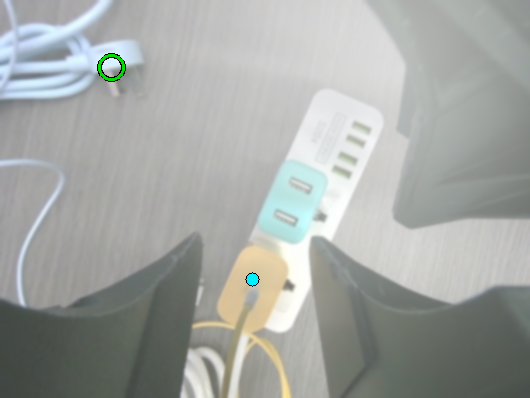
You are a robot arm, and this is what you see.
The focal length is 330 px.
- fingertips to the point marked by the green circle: 16.3 cm.
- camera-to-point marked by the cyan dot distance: 16.8 cm.
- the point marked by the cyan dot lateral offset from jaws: 0.4 cm to the left.
